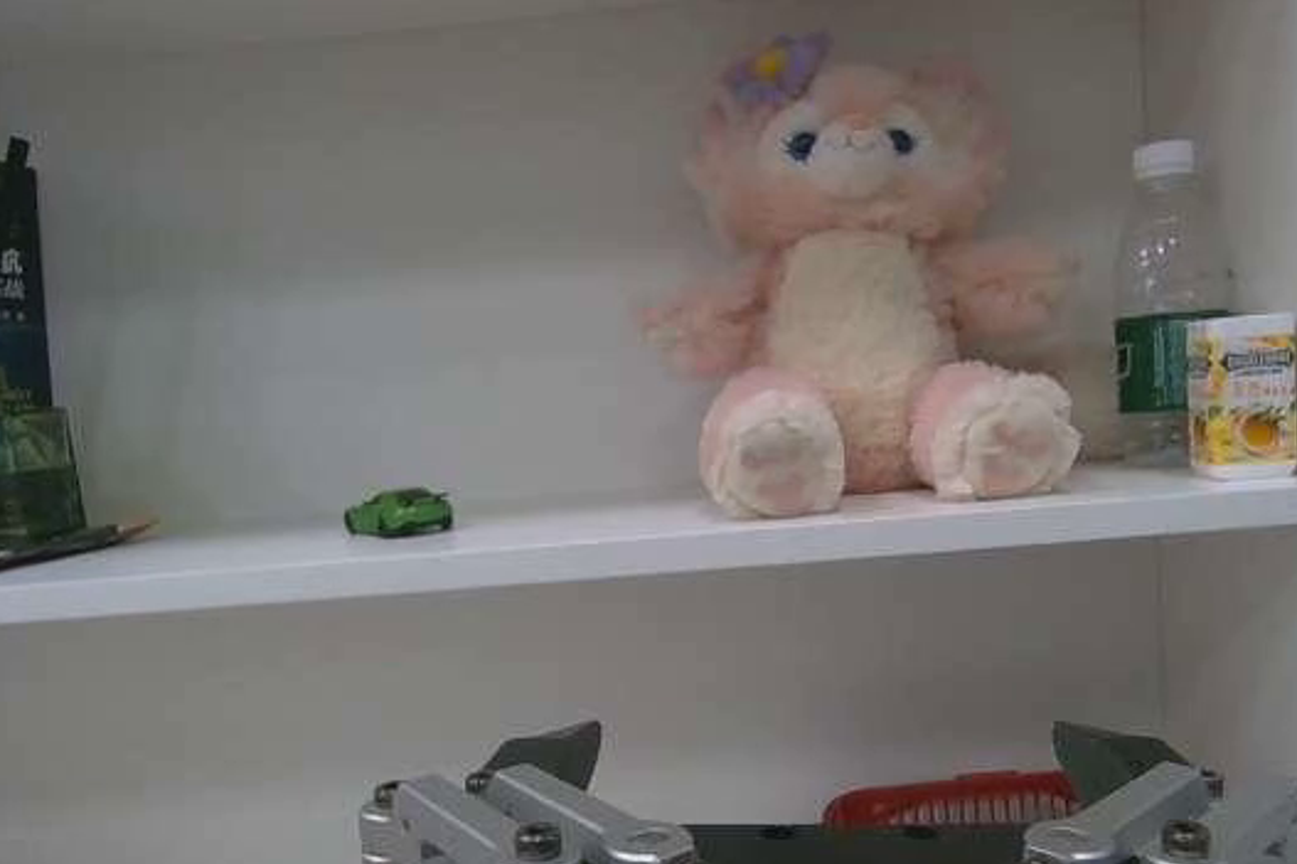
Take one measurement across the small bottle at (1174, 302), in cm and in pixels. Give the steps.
Actual size: about 5.9 cm
Opposite edges: (1118, 302), (1231, 302)
Apparent size = 1231 - 1118 = 113 px
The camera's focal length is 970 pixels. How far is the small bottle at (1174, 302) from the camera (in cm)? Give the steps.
Depth = focal length * actual size / apparent size = 970 * 5.9 / 113 = 50.6 cm
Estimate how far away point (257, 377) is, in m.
0.69
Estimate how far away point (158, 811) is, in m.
0.74
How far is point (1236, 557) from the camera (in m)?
0.57
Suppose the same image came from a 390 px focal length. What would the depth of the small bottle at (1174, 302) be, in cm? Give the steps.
Depth = focal length * actual size / apparent size = 390 * 5.9 / 113 = 20.4 cm
